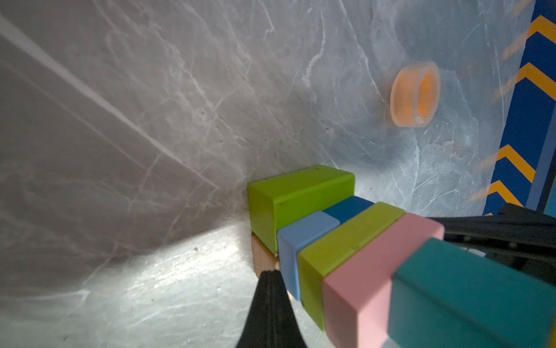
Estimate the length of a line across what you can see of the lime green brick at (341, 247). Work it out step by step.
Real size ≈ 5.6 cm
Opposite edges: (302, 304), (369, 207)
Size in the image = sqrt((369 - 302)^2 + (304 - 207)^2) = 118 px
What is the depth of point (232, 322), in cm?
13.1
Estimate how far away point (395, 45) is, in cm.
16.5
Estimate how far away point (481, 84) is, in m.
0.289
